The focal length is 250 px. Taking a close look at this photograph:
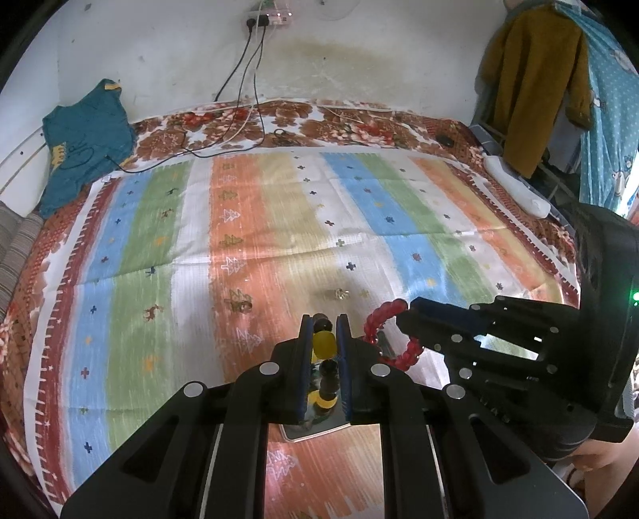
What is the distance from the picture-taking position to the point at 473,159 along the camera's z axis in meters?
0.92

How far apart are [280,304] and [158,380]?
0.21 metres

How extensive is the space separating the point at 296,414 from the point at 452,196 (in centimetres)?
77.2

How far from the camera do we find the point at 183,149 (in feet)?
2.01

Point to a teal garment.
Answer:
(85, 140)

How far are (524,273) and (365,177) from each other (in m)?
0.51

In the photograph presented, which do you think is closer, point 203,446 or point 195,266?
point 203,446

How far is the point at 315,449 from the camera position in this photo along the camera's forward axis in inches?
8.63

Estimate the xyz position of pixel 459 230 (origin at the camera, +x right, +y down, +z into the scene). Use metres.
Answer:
(0.341, -0.083, 0.550)

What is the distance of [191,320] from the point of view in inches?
11.84

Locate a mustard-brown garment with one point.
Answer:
(535, 80)

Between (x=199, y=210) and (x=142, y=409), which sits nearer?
(x=142, y=409)

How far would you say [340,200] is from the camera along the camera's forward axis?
0.54 m

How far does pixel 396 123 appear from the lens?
2.996 feet

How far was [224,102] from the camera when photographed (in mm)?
775

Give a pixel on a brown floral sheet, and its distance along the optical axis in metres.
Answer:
[320,124], 0.811 metres

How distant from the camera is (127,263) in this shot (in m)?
0.34

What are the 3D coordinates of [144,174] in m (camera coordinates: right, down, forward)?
(-0.502, -0.248, 0.520)

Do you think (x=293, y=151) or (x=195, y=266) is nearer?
(x=195, y=266)

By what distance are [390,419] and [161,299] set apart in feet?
1.21
